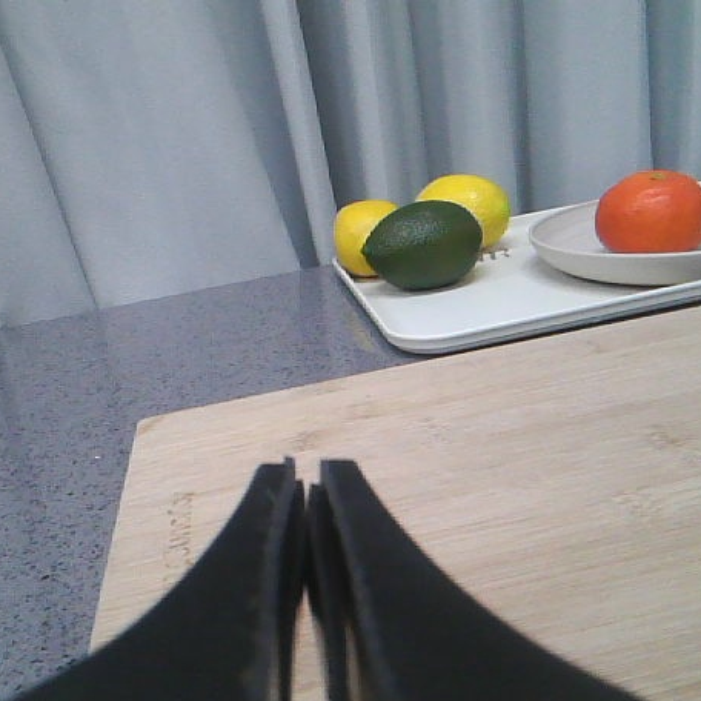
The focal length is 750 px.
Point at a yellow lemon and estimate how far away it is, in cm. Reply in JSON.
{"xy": [357, 219], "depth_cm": 59.1}
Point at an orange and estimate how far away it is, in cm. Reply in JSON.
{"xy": [658, 211], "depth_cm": 49.3}
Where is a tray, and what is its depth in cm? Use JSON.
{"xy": [514, 295], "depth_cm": 51.3}
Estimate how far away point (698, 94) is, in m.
0.71
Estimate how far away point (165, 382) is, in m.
0.47
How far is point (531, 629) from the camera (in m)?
0.20
